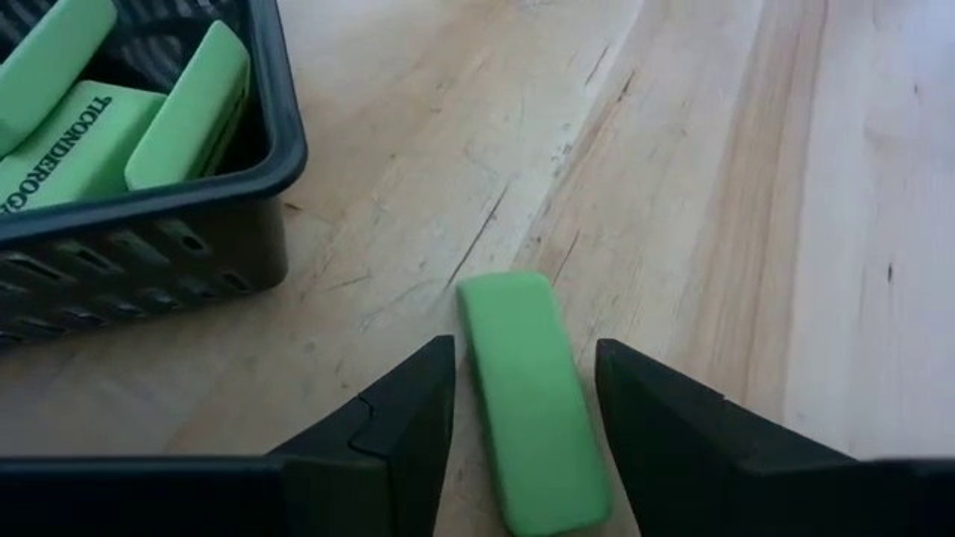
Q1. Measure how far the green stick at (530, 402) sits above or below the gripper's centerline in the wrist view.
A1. 0.4 cm down.

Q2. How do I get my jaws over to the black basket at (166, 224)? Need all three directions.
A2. 5.4 cm left, 3.9 cm up, 3.1 cm back.

